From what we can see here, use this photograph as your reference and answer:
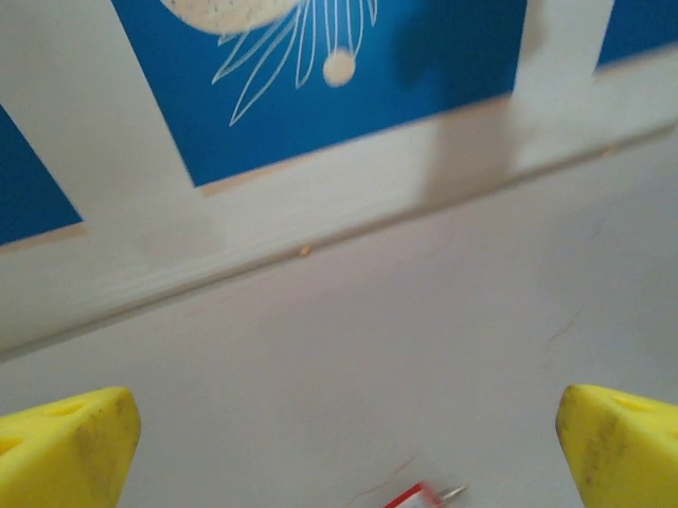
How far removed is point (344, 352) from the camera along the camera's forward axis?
43.6 centimetres

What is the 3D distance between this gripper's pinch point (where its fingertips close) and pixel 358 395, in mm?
323

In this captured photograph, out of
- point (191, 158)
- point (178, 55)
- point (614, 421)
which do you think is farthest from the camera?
point (191, 158)

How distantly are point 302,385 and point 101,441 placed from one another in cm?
34.6

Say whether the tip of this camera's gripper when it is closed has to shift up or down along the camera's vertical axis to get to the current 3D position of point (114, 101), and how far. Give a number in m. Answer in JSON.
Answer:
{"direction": "up", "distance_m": 0.179}

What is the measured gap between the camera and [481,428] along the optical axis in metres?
0.362

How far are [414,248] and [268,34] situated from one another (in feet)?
0.972

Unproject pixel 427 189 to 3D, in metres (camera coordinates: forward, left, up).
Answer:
(0.580, -0.122, 0.088)

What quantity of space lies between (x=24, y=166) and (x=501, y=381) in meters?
0.500

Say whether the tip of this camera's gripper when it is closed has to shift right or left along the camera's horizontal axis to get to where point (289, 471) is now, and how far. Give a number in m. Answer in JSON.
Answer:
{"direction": "left", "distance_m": 0.045}

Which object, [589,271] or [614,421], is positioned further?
[589,271]

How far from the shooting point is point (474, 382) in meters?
0.393

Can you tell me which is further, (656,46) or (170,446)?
(656,46)

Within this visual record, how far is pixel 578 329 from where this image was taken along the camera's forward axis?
41.9 cm

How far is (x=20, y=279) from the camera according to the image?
46.4 cm

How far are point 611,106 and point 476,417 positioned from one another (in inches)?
20.00

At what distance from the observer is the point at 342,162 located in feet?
1.672

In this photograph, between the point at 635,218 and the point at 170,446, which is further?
the point at 635,218

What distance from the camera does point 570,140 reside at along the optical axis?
24.12 inches

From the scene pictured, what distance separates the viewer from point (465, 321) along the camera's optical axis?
445mm

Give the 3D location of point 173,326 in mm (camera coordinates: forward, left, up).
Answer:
(494, 198, -87)

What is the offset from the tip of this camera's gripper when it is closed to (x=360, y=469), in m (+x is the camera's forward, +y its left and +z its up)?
(0.257, -0.016, -0.148)

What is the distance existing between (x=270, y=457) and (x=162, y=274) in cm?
27.1

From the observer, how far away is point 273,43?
1.327 ft

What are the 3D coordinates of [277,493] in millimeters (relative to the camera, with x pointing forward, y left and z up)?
(345, 52, -201)

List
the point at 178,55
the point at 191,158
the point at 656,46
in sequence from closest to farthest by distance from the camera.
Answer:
the point at 178,55
the point at 191,158
the point at 656,46

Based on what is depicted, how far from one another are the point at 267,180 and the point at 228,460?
29.8cm
